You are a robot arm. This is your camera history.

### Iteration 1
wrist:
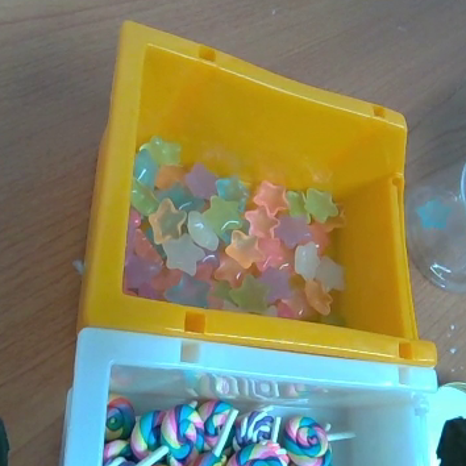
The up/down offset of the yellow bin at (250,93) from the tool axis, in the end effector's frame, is 0.046 metres up.

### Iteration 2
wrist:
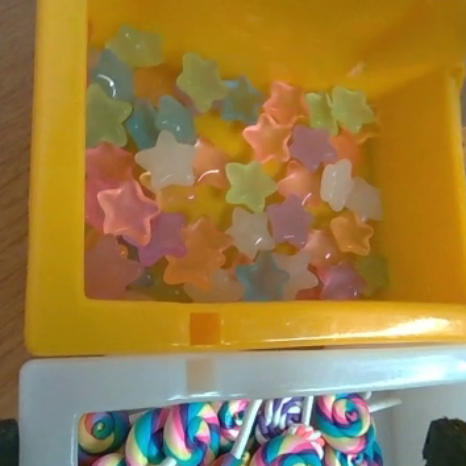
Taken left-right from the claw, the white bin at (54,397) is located 0.031 metres left.

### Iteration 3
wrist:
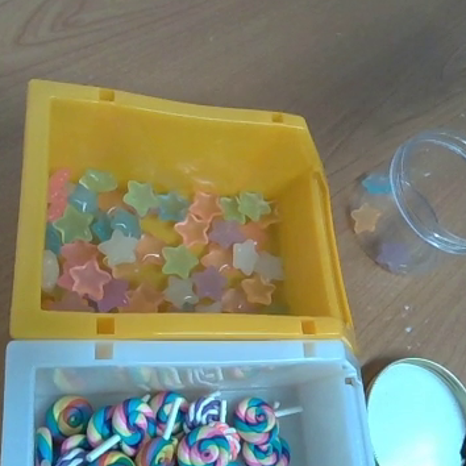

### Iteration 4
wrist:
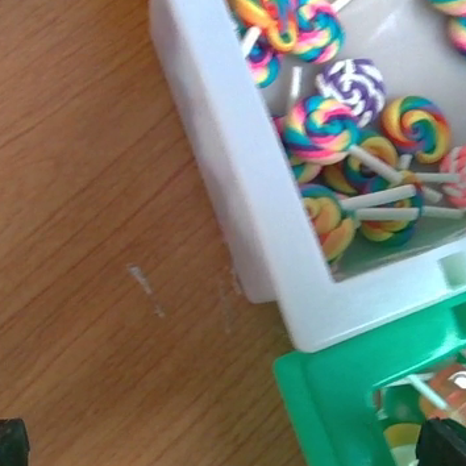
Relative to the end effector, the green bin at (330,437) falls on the right.
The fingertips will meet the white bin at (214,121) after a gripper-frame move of 0.002 metres left, 0.055 metres up and 0.031 metres forward.

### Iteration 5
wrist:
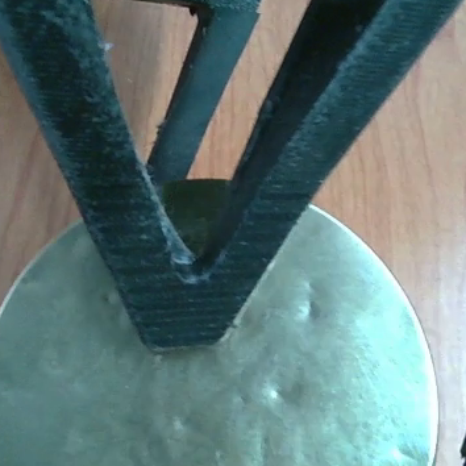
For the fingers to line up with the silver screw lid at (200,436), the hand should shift 0.004 metres left.

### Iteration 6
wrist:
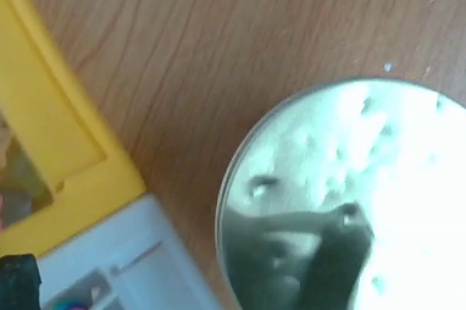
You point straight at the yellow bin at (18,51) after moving 0.077 metres left and 0.025 metres up.
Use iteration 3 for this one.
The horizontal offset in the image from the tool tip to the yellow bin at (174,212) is 0.030 metres left.
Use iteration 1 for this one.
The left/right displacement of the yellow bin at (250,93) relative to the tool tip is 0.011 metres right.
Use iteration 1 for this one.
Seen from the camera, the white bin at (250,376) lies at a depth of 0.172 metres.
